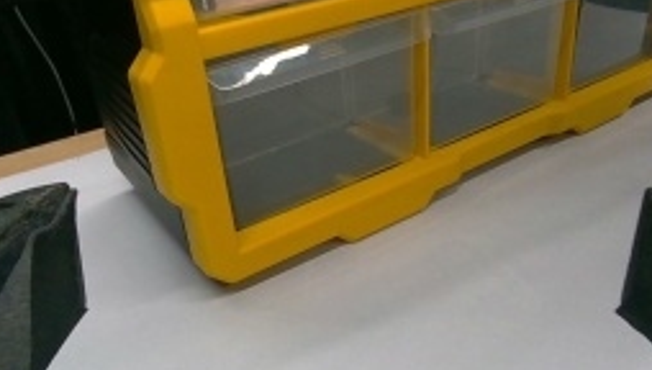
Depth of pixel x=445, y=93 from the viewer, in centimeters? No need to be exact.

31 centimeters

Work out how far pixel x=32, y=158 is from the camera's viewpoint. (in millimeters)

438 millimeters

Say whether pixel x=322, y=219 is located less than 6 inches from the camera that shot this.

no

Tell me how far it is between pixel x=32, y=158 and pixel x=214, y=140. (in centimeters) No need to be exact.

29 centimeters

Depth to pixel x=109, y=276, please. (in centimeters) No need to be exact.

28 centimeters

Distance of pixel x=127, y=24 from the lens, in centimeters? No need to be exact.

22 centimeters

